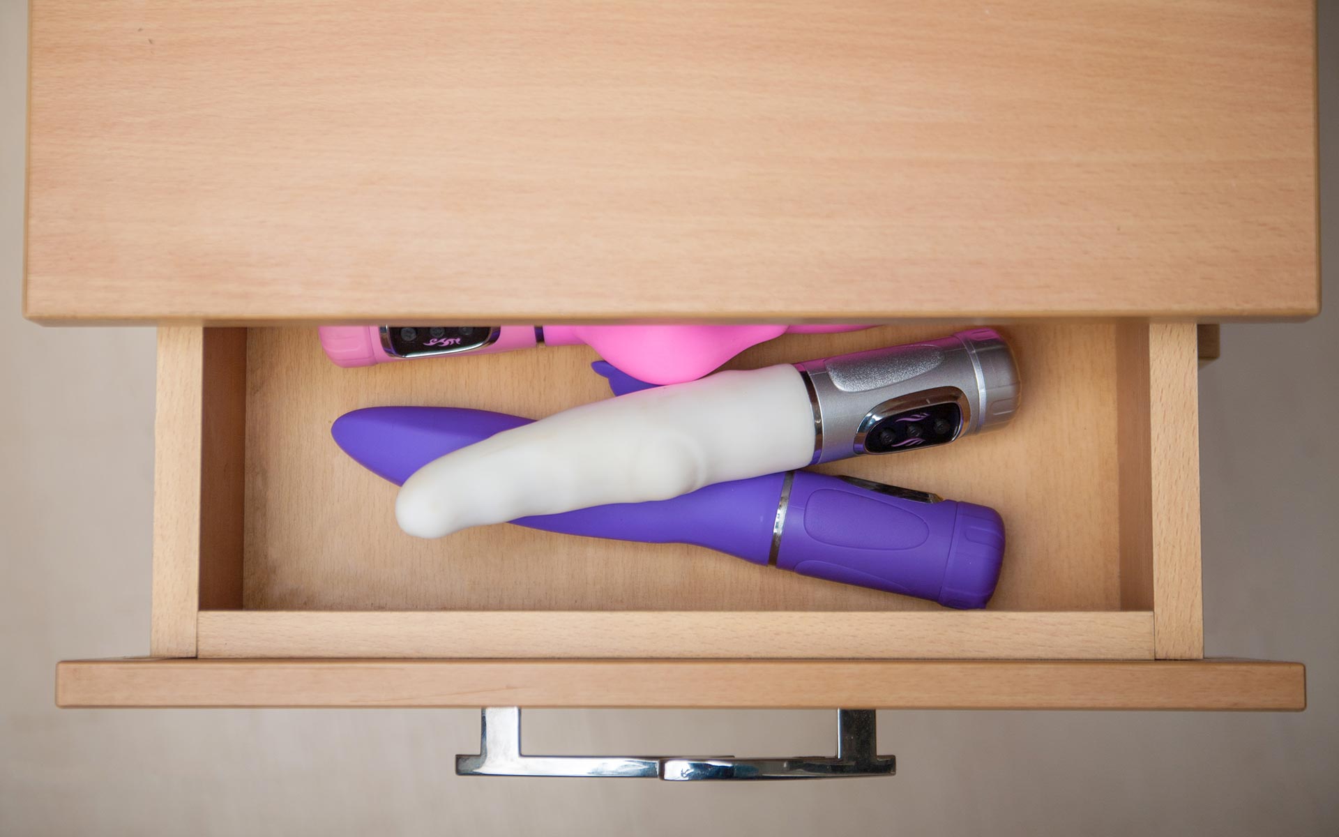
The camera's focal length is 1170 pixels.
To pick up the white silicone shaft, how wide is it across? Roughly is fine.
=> 3 cm.
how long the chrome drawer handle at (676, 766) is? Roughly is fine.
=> 15 cm.
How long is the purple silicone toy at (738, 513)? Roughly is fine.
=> 23 cm.
